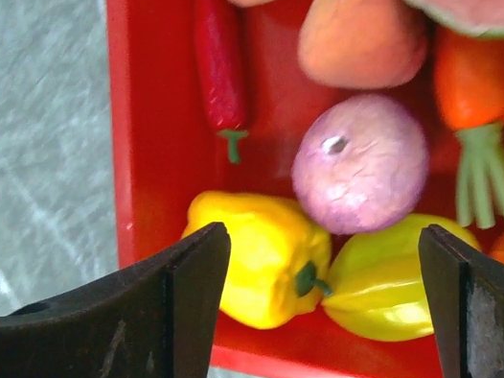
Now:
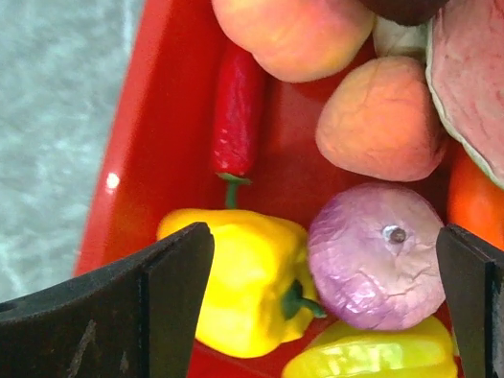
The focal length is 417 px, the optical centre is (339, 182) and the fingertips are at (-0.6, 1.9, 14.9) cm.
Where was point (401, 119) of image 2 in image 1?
[375, 19]
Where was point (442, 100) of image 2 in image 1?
out of view
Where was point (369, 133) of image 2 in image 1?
[346, 40]
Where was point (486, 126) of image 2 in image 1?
out of view
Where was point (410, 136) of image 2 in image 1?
[386, 35]
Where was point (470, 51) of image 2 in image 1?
out of view
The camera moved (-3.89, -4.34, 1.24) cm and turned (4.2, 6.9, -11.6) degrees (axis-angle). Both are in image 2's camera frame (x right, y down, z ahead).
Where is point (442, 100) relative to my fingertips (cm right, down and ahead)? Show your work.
In image 1: out of view, so can't triangulate
Estimated depth ≈ 17.4 cm
Right of the camera = (x − centre x) × depth / focal length = (442 − 339) × 17.4 / 417 = 4.3 cm
Down from the camera = (y − centre y) × depth / focal length = (100 − 182) × 17.4 / 417 = -3.4 cm
From the fingertips = (right, down, depth) − fingertips = (4.3, -3.4, 17.4) − (-0.6, 1.9, 14.9) = (4.9, -5.3, 2.5) cm
Between the fingers? no
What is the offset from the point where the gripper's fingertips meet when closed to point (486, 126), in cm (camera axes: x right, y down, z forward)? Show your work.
In image 1: out of view, so can't triangulate
Estimated depth ≈ 16.4 cm
Right of the camera = (x − centre x) × depth / focal length = (486 − 339) × 16.4 / 417 = 5.8 cm
Down from the camera = (y − centre y) × depth / focal length = (126 − 182) × 16.4 / 417 = -2.2 cm
From the fingertips = (right, down, depth) − fingertips = (5.8, -2.2, 16.4) − (-0.6, 1.9, 14.9) = (6.4, -4.1, 1.5) cm
Between the fingers? no
